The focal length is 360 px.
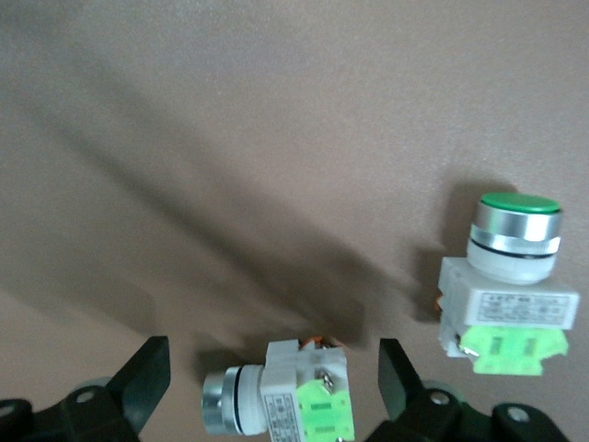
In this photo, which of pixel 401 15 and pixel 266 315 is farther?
pixel 266 315

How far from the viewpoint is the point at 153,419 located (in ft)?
0.59

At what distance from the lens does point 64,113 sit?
0.14 metres

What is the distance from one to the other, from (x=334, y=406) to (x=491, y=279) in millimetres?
77

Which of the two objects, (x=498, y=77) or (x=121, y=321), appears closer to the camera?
(x=498, y=77)

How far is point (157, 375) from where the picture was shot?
0.14 metres

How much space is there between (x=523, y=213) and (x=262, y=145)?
0.307ft

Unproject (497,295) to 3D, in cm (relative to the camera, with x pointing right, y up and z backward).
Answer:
(6.8, -2.4, -12.0)

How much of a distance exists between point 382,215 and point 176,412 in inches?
5.59

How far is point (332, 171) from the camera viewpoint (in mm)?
138

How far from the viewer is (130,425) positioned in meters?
0.09

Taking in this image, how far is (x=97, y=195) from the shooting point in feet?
0.48

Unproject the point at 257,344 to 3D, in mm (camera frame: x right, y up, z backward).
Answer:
(-19, -55, -164)

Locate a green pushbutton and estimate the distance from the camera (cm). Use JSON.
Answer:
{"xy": [280, 401], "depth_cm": 14.0}

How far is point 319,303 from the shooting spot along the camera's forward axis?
156 mm

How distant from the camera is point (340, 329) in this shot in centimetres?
15.9

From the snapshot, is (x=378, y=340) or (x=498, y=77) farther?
(x=378, y=340)

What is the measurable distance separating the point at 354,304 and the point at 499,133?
0.09 m
